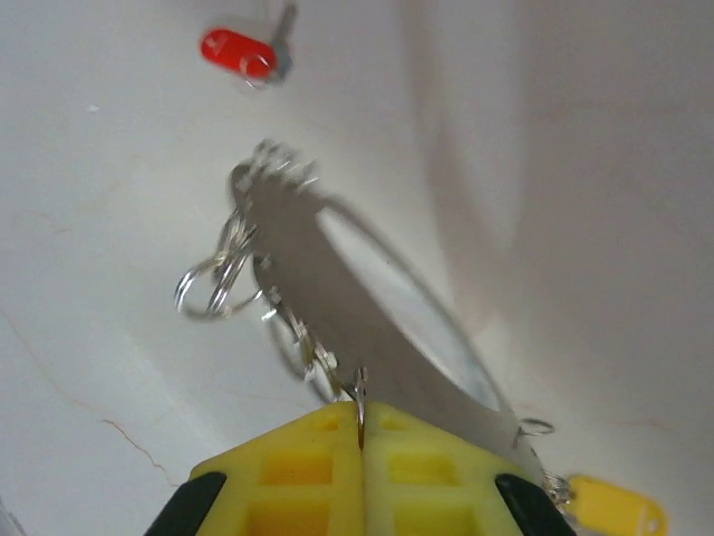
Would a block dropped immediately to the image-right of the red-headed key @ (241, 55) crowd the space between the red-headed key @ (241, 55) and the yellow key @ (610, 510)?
yes
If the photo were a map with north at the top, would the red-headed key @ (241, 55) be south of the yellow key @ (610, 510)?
no
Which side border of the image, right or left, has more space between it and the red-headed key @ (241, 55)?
right
